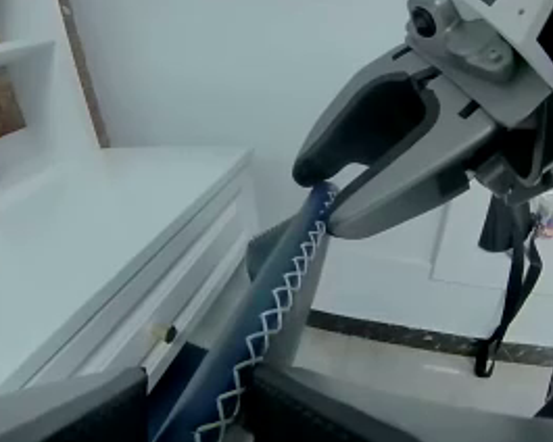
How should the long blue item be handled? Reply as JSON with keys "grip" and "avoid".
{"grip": "hold firmly but gently near the end", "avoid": "pulling or snagging the white stitching"}
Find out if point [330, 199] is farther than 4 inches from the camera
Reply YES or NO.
YES
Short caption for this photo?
Robot grippers handling a stitched item
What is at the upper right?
a grey robot gripper
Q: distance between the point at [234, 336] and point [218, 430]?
1.4 inches
